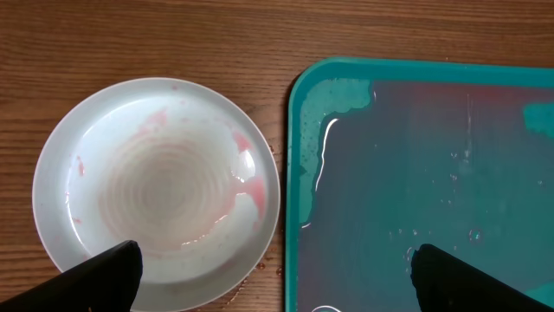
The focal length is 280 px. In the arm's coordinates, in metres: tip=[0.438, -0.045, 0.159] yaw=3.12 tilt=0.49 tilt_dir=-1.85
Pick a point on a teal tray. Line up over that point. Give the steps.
Teal tray: at (333, 96)
Spot straight below the gripper: (254, 198)
Error right in the image ≈ 0.074 m
Error up in the image ≈ 0.094 m
Image right, in the arm's axes = (cos(yaw), sin(yaw)) = (cos(3.12), sin(3.12)) = (-1.000, 0.022)
Image up, in the arm's axes = (-sin(yaw), cos(yaw)) = (-0.022, -1.000)
Move = error right × image right + error up × image up = 0.074 × (-1.000, 0.022) + 0.094 × (-0.022, -1.000) = (-0.076, -0.092) m
Target = tip + move = (0.438, -0.045) + (-0.076, -0.092) = (0.362, -0.137) m
Distance to move = √((-0.076)² + (-0.092)²) = 0.119 m
Lined up to begin with (within 0.02 m)? 0.119 ≥ 0.02, so no
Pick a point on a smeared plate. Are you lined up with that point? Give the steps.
Smeared plate: at (157, 177)
Spot straight below the gripper: (254, 198)
Error right in the image ≈ -0.083 m
Error up in the image ≈ 0.018 m
Image right, in the arm's axes = (cos(yaw), sin(yaw)) = (cos(3.12), sin(3.12)) = (-1.000, 0.022)
Image up, in the arm's axes = (-sin(yaw), cos(yaw)) = (-0.022, -1.000)
Move = error right × image right + error up × image up = -0.083 × (-1.000, 0.022) + 0.018 × (-0.022, -1.000) = (0.083, -0.020) m
Target = tip + move = (0.438, -0.045) + (0.083, -0.020) = (0.521, -0.065) m
Distance to move = √(0.083² + (-0.020)²) = 0.085 m
Lined up (within 0.02 m)? 0.085 ≥ 0.02, so no
